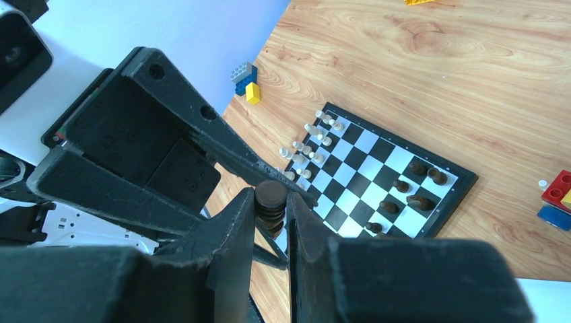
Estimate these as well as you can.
Prompt: Next: the spot at 502,30 or the spot at 24,86, which is closer to the camera? Format: JSON
Response: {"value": "spot at 24,86"}

Prompt: Please give distance of the spot at 502,30 from the spot at 512,77. Use millimetres. Format: JSON
Response: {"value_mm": 75}

Prompt: How far is the spot at 29,145 away from the spot at 24,86 in millimetres? Format: JSON
Response: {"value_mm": 27}

Prompt: how far away is the spot at 535,95 from the camera in this shot
Use millimetres. Format: JSON
Response: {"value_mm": 340}

